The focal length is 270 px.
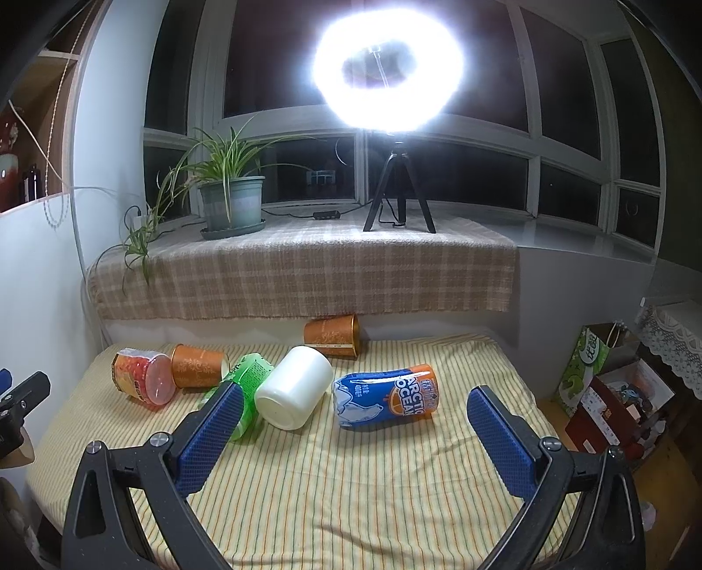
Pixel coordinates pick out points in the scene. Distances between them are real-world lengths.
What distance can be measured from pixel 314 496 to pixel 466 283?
0.408 meters

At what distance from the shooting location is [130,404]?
31.3 cm

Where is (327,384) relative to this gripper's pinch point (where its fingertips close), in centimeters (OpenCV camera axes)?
(-3.4, 7.2, 22.4)

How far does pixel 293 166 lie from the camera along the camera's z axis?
3.525 feet

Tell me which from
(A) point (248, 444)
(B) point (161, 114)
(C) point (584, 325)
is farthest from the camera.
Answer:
(B) point (161, 114)

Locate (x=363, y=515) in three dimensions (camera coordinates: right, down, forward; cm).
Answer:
(1.1, 21.1, 20.9)

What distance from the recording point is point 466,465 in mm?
251

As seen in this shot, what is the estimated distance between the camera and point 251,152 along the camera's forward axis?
18.65 inches

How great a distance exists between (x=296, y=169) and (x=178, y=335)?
2.976 ft

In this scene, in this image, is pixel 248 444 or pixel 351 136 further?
pixel 351 136

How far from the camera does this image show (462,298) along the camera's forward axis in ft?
1.521

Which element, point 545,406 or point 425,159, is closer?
point 545,406

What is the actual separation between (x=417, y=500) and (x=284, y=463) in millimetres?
155

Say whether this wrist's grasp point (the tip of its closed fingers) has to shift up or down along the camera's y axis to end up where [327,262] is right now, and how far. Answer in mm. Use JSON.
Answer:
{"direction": "up", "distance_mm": 104}

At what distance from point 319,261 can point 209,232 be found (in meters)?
0.252

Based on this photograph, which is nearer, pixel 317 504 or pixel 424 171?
pixel 317 504

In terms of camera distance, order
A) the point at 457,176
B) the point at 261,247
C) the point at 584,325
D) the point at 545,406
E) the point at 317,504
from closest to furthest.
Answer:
the point at 317,504
the point at 261,247
the point at 584,325
the point at 545,406
the point at 457,176

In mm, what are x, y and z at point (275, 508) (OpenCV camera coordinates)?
(-80, 211, 211)

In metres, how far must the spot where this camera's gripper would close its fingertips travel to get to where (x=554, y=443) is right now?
0.095

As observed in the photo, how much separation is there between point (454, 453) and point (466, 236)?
1.205 feet

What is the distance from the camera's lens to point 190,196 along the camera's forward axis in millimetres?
979

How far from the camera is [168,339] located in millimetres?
488

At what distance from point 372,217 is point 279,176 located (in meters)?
0.841

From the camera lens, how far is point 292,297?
45.2 cm

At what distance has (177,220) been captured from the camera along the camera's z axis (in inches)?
33.64

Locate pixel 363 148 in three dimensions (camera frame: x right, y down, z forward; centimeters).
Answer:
(4.4, -65.6, 100.3)

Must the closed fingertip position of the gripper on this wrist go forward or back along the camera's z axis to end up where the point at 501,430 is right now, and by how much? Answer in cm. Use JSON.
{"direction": "back", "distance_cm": 5.4}
